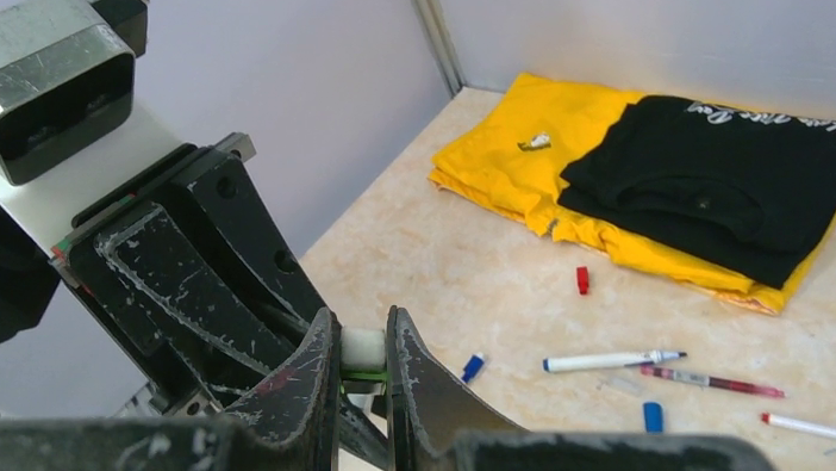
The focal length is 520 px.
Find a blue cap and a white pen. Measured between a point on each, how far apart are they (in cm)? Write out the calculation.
Blue cap: pixel (650, 408), depth ≈ 48.8 cm
White pen: pixel (629, 358), depth ≈ 52.8 cm
Offset in the image plane ≈ 3.9 cm
Depth offset = 52.8 - 48.8 = 4.0 cm
Straight-line distance = √(offset in the image plane² + depth offset²) = √(3.9² + 4.0²) = 5.6 cm
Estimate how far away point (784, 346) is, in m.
0.485
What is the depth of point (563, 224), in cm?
64.8
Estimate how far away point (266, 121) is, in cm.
79.7
